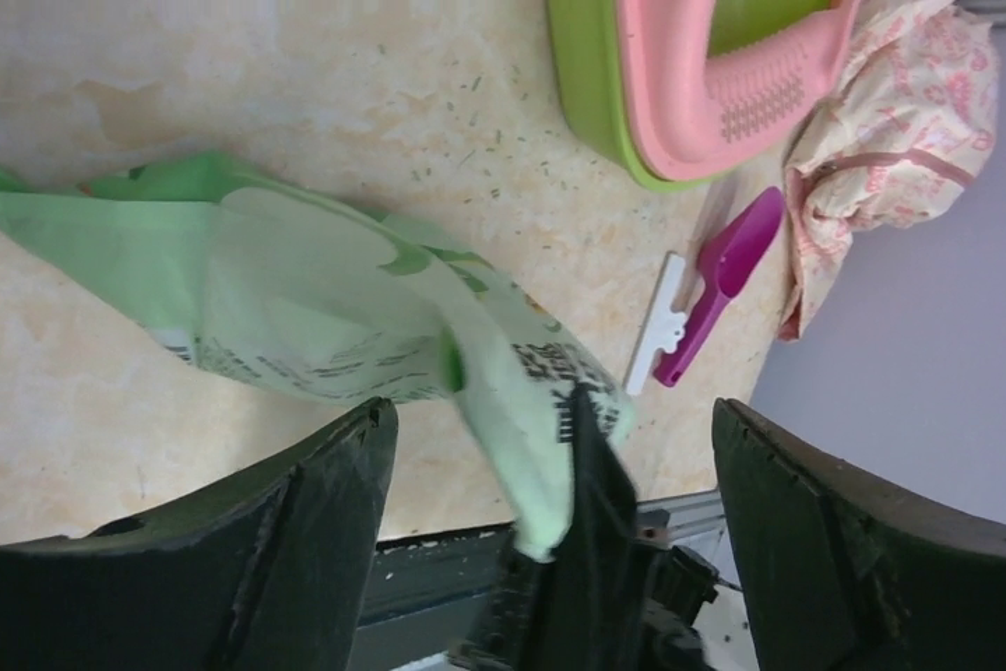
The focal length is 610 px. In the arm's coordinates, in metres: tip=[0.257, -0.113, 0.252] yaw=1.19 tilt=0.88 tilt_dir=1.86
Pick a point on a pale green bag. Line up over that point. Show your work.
Pale green bag: pixel (319, 299)
Spot straight below the gripper: (348, 308)
Error right in the picture ≈ -0.006 m
Error up in the picture ≈ 0.002 m
Picture right, in the arm's axes = (cos(yaw), sin(yaw)) = (cos(1.19), sin(1.19)) = (0.372, 0.928)
Picture up, in the arm's axes = (-sin(yaw), cos(yaw)) = (-0.928, 0.372)
Move = error right · picture right + error up · picture up = -0.006 · (0.372, 0.928) + 0.002 · (-0.928, 0.372) = (-0.004, -0.005) m
New position = tip + move = (0.257, -0.113) + (-0.004, -0.005) = (0.253, -0.118) m
Length of the move = √((-0.004)² + (-0.005)²) = 0.006 m
Lined up to begin with (within 0.02 m)? 0.006 < 0.02, so yes
